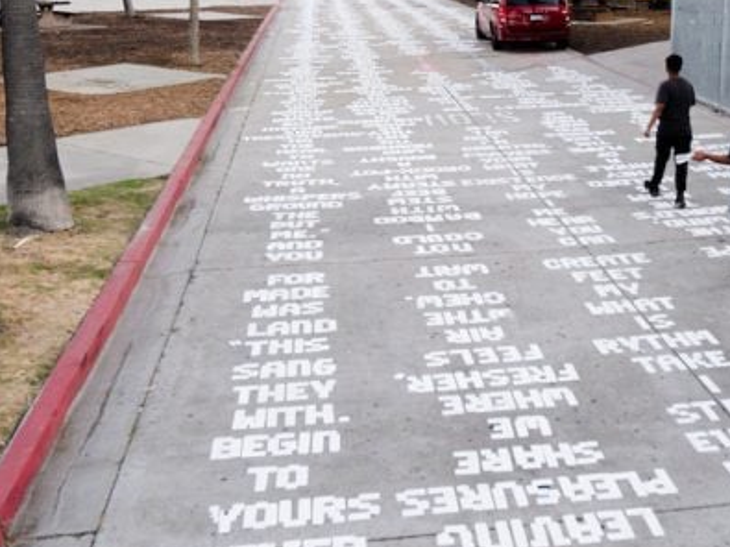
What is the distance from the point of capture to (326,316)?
8.35m

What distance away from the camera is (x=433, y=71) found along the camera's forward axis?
75.2 ft

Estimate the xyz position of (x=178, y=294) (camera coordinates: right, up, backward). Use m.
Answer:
(-1.50, -0.16, -9.12)

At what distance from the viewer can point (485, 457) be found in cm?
603

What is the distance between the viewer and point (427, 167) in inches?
526

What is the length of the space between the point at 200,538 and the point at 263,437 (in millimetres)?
1085

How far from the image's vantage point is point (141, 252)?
9.98 metres

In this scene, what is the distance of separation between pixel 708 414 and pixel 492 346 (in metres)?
1.77

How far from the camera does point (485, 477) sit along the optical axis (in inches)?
229

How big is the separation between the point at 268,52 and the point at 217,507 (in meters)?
22.9

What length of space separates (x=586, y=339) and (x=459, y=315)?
109 cm

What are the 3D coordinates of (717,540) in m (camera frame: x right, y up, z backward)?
(1.72, -1.30, -5.04)

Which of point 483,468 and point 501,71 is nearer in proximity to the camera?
point 483,468

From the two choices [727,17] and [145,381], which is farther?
[727,17]

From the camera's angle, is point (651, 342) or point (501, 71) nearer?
point (651, 342)

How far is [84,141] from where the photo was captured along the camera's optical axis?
1524 cm

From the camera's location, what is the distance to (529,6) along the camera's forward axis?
26.2m

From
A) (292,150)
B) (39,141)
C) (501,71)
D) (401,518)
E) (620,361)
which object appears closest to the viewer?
(401,518)

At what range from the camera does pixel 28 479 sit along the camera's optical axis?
241 inches

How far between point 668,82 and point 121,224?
591cm

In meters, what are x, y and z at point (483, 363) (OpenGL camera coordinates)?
(0.83, -0.62, -7.31)

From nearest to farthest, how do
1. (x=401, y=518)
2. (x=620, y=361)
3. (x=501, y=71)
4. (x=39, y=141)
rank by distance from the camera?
(x=401, y=518), (x=620, y=361), (x=39, y=141), (x=501, y=71)

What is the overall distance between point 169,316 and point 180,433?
2.09 metres
